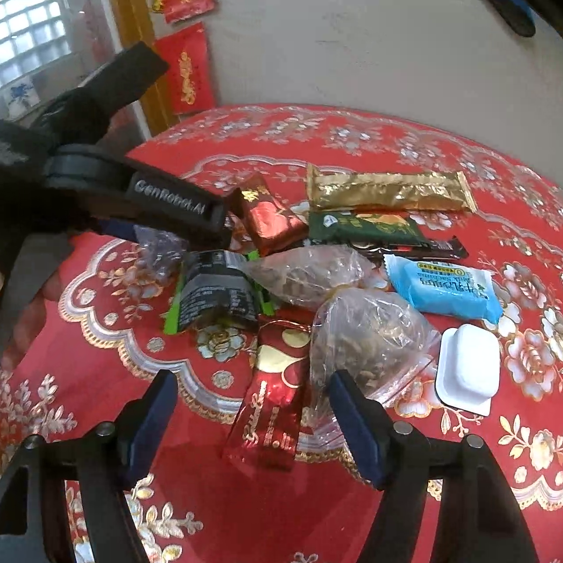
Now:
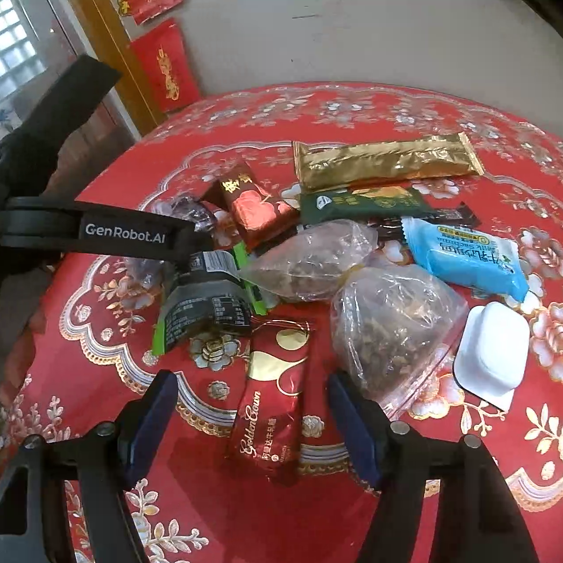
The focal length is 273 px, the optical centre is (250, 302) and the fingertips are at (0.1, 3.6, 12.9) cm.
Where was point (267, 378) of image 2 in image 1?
[273, 370]
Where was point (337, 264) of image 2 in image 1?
[329, 279]
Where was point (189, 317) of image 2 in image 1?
[207, 302]
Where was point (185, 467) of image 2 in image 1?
[184, 451]
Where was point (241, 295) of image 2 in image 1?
[252, 293]
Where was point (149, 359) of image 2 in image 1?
[154, 345]
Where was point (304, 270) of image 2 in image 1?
[298, 277]
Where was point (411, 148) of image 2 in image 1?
[413, 181]
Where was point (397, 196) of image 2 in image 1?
[396, 224]
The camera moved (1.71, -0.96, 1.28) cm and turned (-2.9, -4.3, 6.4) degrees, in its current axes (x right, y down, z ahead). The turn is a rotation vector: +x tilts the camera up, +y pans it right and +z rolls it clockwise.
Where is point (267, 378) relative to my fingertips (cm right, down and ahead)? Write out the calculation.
In image 1: (273, 370)
Lens distortion: small
Without the rotation = (273, 370) rotated by (2.9, 4.3, -6.4) degrees = (300, 352)
Shift in x = 300 - 267 = 33 px
Pixels from centre = 300 - 250 = 50 px
Depth = (focal length * move right - pixels from centre * move ahead) / shift = (273 * 1.71 - 50 * 1.28) / 33 = (466.83 - 64) / 33 = 402.83 / 33 = 12.2 cm
Right of the camera = (x - centre x) * depth / focal length = (267 - 250) * 12.2 / 273 = 0.8 cm
Down from the camera = (y - centre y) * depth / focal length = (378 - 302) * 12.2 / 273 = 3.4 cm
Offset = (right, down, depth) - fingertips = (0.8, 3.4, 12.2) - (0.1, 3.6, 12.9) = (0.7, -0.2, -0.7) cm
Between the fingers? yes
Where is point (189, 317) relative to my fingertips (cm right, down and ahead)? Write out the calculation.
In image 1: (207, 302)
Lens distortion: small
Without the rotation = (207, 302) rotated by (2.9, 4.3, -6.4) degrees = (227, 292)
Shift in x = 227 - 189 = 38 px
Pixels from centre = 227 - 250 = -23 px
Depth = (focal length * move right - pixels from centre * move ahead) / shift = (273 * 1.71 - (-23) * 1.28) / 38 = (466.83 - (-29.44)) / 38 = 496.27 / 38 = 13.1 cm
Right of the camera = (x - centre x) * depth / focal length = (189 - 250) * 13.1 / 273 = -2.9 cm
Down from the camera = (y - centre y) * depth / focal length = (317 - 302) * 13.1 / 273 = 0.7 cm
Offset = (right, down, depth) - fingertips = (-2.9, 0.7, 13.1) - (0.1, 3.6, 12.9) = (-3.0, -2.9, 0.2) cm
Between the fingers? no
